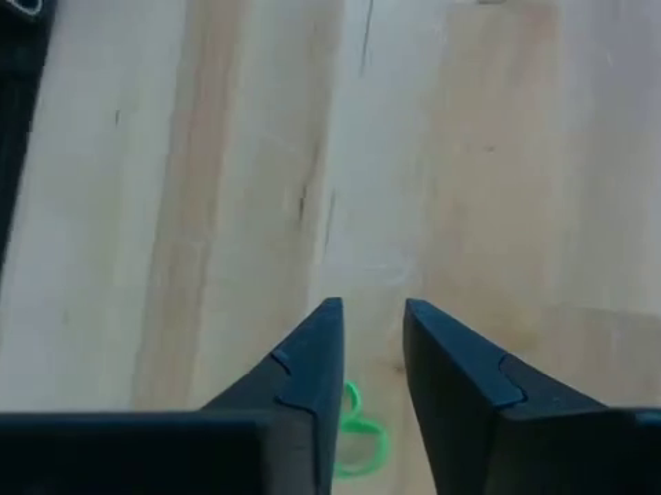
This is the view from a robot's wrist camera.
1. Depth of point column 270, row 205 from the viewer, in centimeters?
18.9 centimeters
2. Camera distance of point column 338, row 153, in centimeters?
18.7 centimeters
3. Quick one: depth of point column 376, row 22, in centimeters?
19.1 centimeters
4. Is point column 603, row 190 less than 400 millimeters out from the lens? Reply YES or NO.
YES
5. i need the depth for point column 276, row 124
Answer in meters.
0.193 meters
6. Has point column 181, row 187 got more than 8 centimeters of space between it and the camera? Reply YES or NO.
YES
